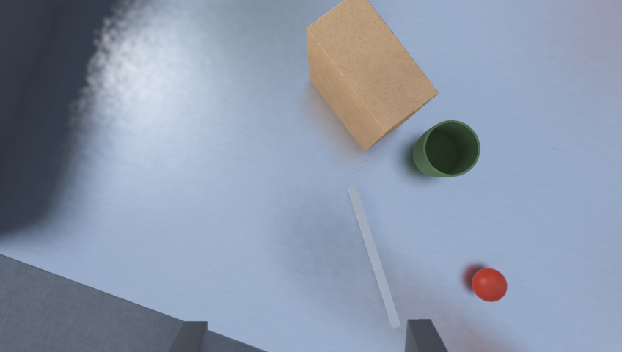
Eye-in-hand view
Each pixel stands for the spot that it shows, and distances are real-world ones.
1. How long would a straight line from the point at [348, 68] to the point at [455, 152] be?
230 millimetres
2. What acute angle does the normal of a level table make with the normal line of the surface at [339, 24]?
0°
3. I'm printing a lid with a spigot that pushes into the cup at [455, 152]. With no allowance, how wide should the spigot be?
58 millimetres
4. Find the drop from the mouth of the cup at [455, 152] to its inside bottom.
66 millimetres
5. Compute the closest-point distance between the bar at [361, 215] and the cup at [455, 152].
78 millimetres
